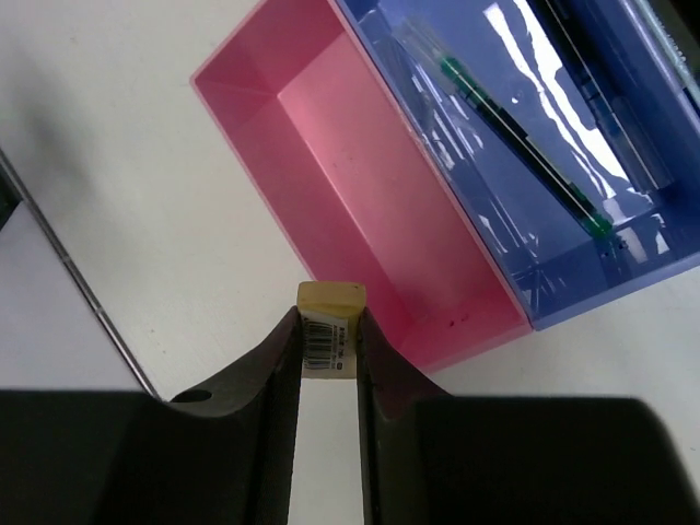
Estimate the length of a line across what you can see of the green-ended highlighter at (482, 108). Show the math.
Actual size ≈ 14.2 cm
Edge pixels: (404, 24), (601, 236)
Size in the image = √((601 − 404)² + (236 − 24)²) = 289 px
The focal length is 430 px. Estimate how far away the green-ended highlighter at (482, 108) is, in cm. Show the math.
Distance from the camera = focal length × actual size ÷ size in the image = 430 × 14.2 ÷ 289 = 21.1 cm
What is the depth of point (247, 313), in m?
0.31
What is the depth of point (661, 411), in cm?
21.7
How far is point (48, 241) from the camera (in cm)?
36.9
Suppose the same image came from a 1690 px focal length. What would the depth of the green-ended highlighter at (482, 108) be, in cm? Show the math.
Distance from the camera = focal length × actual size ÷ size in the image = 1690 × 14.2 ÷ 289 = 83.0 cm
